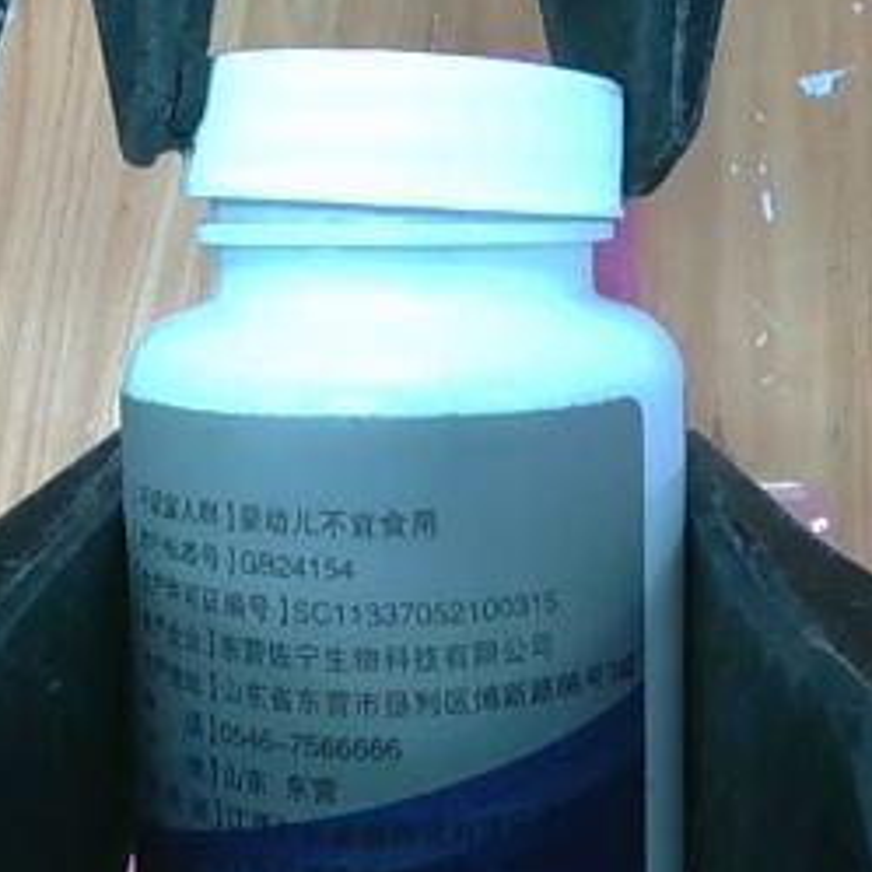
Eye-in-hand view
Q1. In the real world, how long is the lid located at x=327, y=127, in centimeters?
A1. 3.5 cm

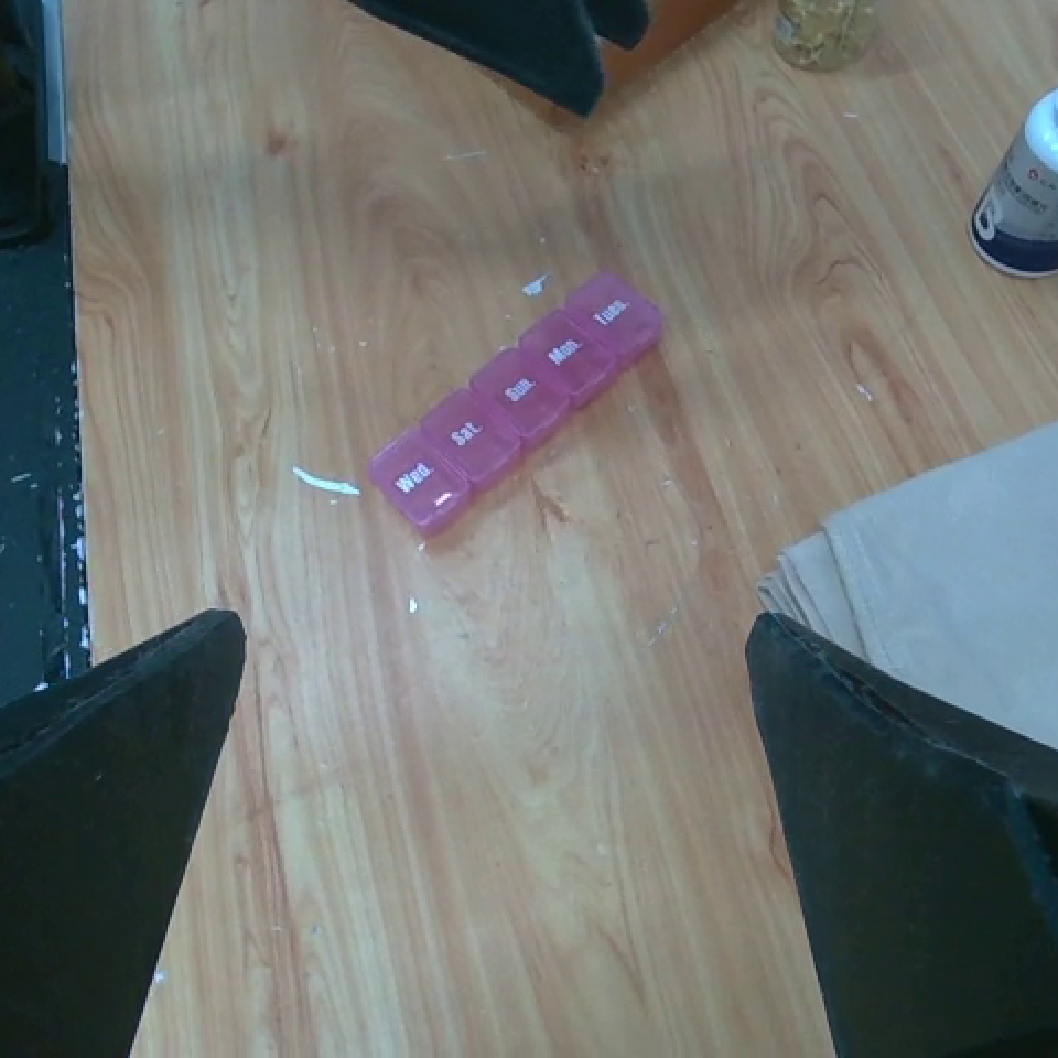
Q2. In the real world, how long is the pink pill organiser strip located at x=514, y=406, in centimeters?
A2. 14.2 cm

